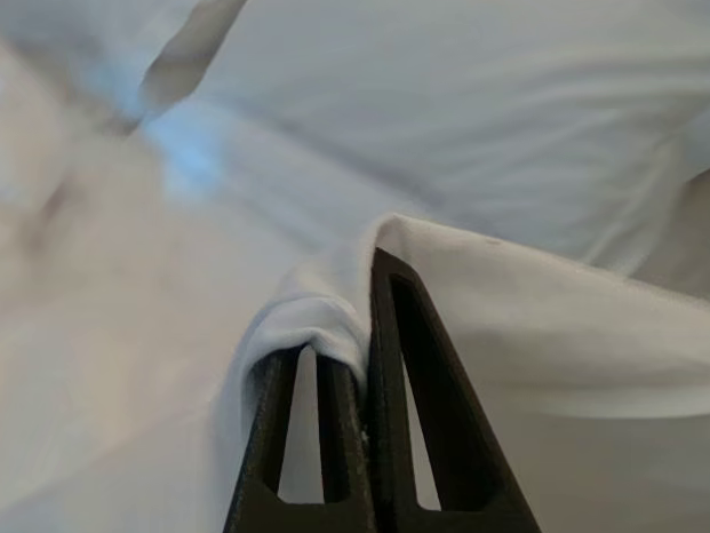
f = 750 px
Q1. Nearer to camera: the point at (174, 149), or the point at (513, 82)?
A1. The point at (513, 82).

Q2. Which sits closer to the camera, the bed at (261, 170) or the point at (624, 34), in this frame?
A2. The point at (624, 34).

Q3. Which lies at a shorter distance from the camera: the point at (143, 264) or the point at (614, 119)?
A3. The point at (614, 119).

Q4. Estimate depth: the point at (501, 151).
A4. 75.5 cm.

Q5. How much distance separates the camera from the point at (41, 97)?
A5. 113.6 cm.

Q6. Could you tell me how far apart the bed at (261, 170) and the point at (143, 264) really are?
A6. 21.2 cm.

